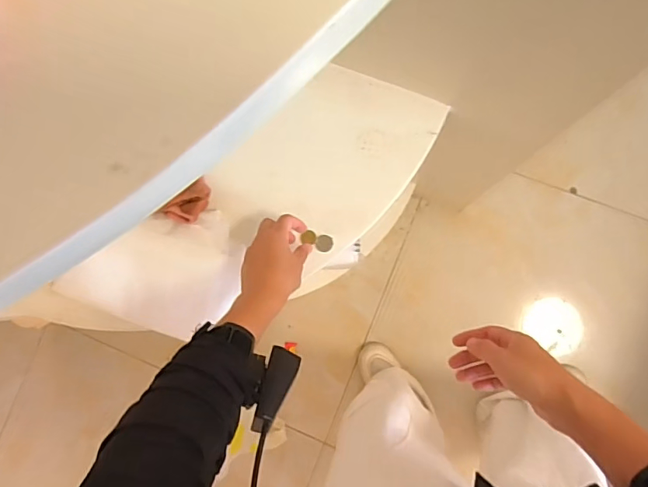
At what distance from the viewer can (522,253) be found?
1201 millimetres

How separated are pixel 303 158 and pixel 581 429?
16.42 inches

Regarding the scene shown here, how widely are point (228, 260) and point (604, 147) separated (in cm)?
98.2

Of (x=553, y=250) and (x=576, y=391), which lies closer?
(x=576, y=391)

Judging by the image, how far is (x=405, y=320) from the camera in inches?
47.27

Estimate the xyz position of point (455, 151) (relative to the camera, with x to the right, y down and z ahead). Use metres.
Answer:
(0.323, -0.225, 1.175)

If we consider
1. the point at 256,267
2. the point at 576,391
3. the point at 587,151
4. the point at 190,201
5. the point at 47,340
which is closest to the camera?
the point at 576,391

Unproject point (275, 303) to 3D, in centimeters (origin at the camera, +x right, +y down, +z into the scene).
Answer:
(-4.8, 5.9, 47.6)

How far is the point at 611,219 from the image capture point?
1.183m

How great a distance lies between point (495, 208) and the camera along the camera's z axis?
1.166 metres

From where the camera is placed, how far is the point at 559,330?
1.162 metres

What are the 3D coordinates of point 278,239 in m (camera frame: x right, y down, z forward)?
(-0.049, -0.004, 0.512)

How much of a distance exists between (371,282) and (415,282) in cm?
11.1

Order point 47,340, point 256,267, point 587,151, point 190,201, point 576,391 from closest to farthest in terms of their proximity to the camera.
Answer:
point 576,391 < point 256,267 < point 190,201 < point 587,151 < point 47,340

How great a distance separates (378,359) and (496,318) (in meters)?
0.326

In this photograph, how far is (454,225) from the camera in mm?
1188

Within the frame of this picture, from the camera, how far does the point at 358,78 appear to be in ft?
1.965

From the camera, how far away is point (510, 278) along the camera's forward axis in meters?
1.205

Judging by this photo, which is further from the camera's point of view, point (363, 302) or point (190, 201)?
point (363, 302)

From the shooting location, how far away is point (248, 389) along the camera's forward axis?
39.9 cm

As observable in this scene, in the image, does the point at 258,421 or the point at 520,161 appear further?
the point at 520,161

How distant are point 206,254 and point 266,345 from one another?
636 millimetres

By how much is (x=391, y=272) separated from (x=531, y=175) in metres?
0.408
